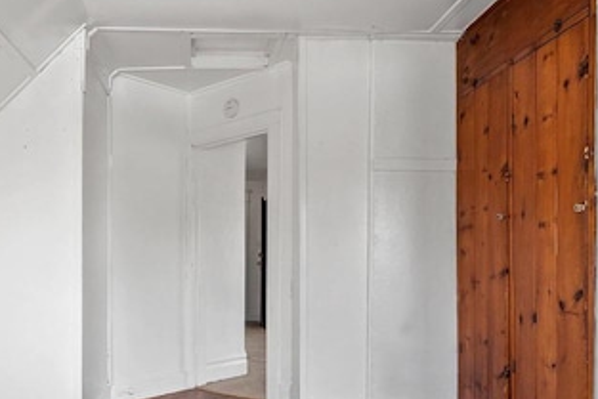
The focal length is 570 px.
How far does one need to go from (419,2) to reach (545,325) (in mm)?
1666

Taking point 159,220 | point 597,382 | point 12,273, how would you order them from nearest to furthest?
point 597,382 → point 12,273 → point 159,220

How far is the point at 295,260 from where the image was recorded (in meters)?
3.45

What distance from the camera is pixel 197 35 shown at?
3.40 metres

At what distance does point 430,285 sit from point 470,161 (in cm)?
72

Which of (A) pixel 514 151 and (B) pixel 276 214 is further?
(B) pixel 276 214

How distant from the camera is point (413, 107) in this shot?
351 centimetres

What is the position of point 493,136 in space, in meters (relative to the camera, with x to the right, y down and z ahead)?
(0.92, -0.28, 3.01)

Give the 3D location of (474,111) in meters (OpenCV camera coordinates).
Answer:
(0.89, -0.44, 3.25)

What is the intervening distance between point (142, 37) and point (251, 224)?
5349mm

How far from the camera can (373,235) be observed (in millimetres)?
3384

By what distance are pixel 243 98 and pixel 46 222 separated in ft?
5.71

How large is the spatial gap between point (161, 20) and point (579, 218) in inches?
84.3

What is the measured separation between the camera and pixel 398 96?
3.51 meters

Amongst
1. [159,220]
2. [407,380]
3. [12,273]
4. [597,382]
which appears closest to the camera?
[597,382]

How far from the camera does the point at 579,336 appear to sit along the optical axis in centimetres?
224

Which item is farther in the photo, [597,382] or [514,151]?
[514,151]

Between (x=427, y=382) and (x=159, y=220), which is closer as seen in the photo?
(x=427, y=382)

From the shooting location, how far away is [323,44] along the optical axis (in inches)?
137

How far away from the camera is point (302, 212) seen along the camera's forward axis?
11.0 feet

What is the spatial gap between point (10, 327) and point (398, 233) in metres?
2.22

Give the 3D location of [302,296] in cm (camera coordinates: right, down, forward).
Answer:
(1, 57, 328)

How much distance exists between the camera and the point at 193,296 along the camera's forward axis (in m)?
4.10
